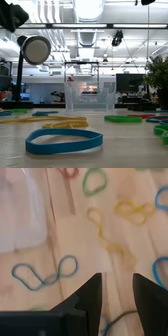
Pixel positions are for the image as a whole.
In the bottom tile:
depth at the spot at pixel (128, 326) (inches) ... 9.9
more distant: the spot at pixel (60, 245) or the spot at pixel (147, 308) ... spot at pixel (60, 245)
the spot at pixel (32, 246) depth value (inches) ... 12.1
